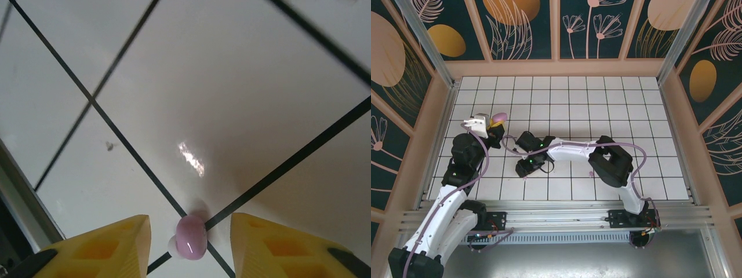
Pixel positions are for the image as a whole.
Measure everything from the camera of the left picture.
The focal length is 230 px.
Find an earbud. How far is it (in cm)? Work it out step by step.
Location: (191, 237)
Edges: (187, 215), (187, 260)
Size in pixels = 260 - 215 = 45 px
Physical size ≈ 2.3 cm
Distance = focal length · physical size / size in pixels = 230 · 2.3 / 45 = 11.8 cm
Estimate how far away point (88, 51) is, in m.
0.136
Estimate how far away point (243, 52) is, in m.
0.098
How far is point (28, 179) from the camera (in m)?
0.183
